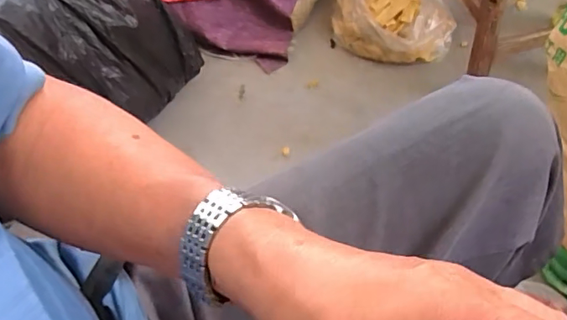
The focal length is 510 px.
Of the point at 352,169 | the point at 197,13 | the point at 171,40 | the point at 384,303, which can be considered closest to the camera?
the point at 384,303

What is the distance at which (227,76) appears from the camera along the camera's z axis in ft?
3.713

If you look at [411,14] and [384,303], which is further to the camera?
[411,14]

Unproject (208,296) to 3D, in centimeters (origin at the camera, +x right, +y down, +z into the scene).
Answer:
(-3.5, 6.5, 25.7)

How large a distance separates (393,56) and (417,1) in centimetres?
12.9

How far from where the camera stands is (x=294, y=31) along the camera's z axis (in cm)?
117.2

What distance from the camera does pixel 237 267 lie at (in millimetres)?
229

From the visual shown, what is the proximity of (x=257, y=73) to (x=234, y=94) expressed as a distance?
79mm

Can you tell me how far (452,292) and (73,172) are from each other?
200mm

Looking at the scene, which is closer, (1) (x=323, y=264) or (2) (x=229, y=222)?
(1) (x=323, y=264)

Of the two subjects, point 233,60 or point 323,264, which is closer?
point 323,264

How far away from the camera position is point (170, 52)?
101.3 centimetres

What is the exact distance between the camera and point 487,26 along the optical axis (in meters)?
0.873

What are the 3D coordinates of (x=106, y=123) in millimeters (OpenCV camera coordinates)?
(-98, -21, 299)

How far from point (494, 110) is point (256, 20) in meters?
0.886

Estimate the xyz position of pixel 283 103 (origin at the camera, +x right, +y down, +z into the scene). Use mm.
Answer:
(0, -120, 1097)

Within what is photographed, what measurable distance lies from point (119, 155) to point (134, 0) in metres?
0.732

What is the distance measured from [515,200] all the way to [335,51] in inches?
33.77

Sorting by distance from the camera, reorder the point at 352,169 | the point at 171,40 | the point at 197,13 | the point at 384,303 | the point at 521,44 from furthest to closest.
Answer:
the point at 197,13 → the point at 171,40 → the point at 521,44 → the point at 352,169 → the point at 384,303

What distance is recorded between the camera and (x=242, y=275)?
227 mm

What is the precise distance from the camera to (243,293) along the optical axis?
228mm

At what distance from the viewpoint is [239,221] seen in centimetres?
24.0

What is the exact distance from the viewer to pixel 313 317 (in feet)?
0.668
